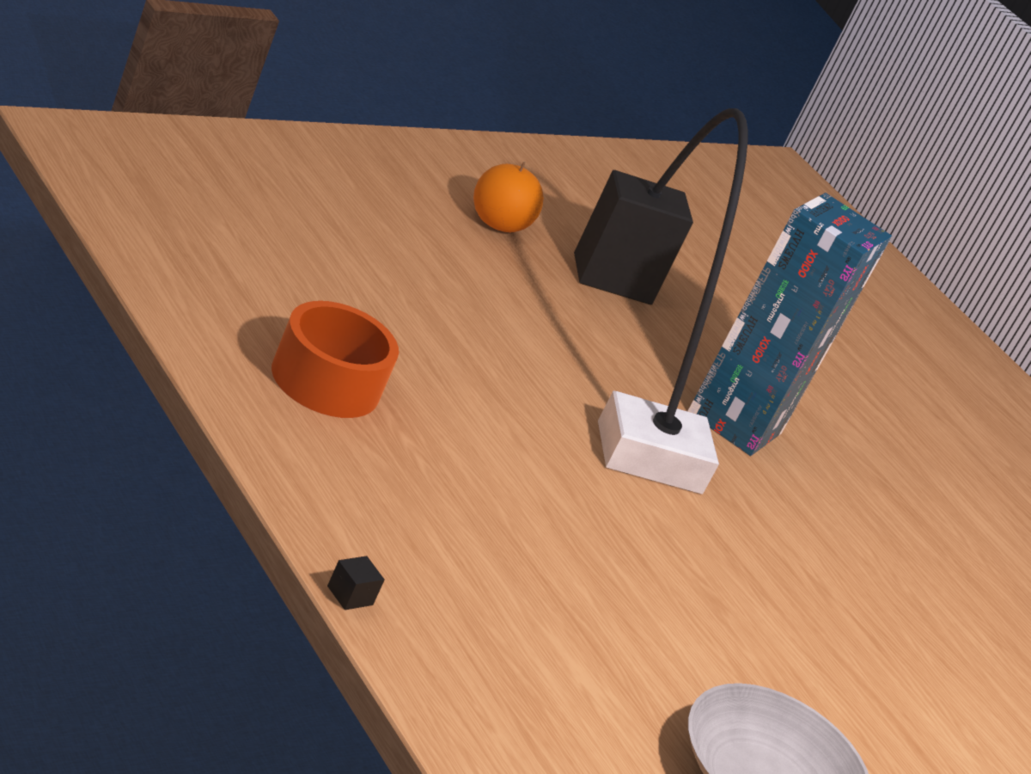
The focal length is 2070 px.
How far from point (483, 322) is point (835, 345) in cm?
41.9

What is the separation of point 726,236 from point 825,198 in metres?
0.142

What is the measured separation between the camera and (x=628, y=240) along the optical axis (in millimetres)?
1953

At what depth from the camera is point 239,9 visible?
3354 mm

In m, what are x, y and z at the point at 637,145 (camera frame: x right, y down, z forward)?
(0.135, -0.267, 2.289)

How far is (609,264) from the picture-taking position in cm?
196.7

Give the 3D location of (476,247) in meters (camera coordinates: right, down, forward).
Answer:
(-0.037, -0.132, 1.959)

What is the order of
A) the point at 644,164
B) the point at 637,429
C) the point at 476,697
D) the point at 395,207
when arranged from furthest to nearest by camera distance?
1. the point at 644,164
2. the point at 395,207
3. the point at 637,429
4. the point at 476,697

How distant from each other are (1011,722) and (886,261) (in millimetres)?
756

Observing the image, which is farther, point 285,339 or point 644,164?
point 644,164

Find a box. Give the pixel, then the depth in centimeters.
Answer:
(789, 322), 177.9 centimeters

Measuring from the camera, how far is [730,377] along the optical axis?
1.825m

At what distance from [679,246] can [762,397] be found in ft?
0.701

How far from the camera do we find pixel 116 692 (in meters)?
2.548

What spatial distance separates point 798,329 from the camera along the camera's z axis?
1777 millimetres

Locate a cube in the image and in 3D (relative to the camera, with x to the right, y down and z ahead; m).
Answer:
(356,582), at (-0.111, 0.137, 1.444)

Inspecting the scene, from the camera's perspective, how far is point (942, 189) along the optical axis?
7.472 feet

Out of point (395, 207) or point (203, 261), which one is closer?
point (203, 261)

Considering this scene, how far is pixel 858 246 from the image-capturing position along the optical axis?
5.685ft
